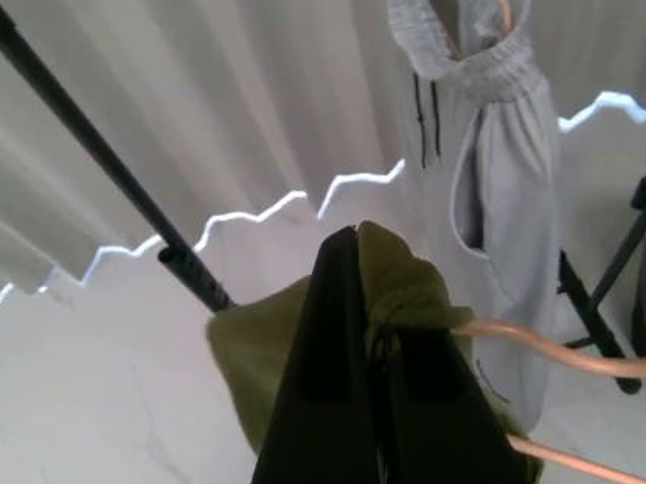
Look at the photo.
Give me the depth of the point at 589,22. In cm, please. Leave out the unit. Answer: 125.9
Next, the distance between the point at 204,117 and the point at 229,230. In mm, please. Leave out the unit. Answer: 434
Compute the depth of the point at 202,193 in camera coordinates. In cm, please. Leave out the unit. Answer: 146.1
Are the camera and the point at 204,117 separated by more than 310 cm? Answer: no
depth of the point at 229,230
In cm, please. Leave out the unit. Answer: 158.4
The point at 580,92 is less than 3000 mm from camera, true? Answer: yes
